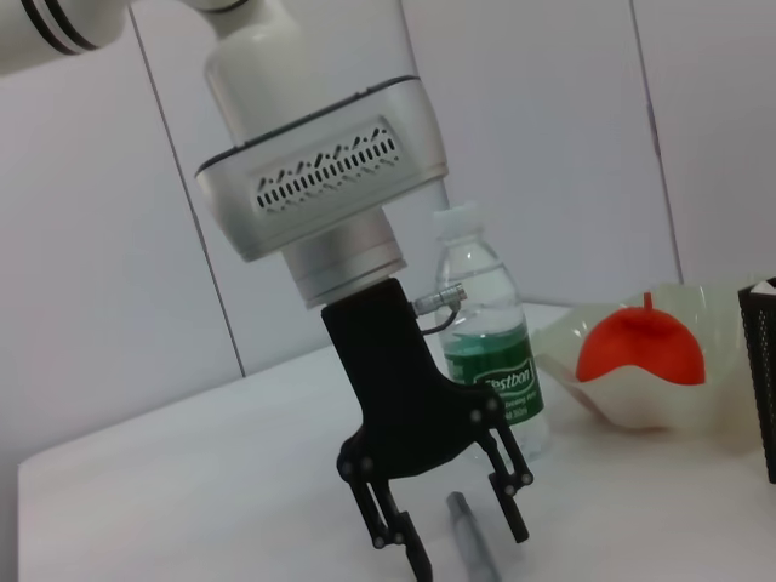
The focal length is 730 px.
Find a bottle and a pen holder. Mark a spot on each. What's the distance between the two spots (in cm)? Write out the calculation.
Bottle: at (486, 344), depth ≈ 47.5 cm
Pen holder: at (758, 308), depth ≈ 36.5 cm
Offset in the image plane ≈ 12.3 cm
Depth offset = 47.5 - 36.5 = 11.0 cm
Distance = √(offset in the image plane² + depth offset²) = √(12.3² + 11.0²) = 16.5 cm
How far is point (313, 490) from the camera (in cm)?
53.1
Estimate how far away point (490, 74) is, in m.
0.847
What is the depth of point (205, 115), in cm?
87.6
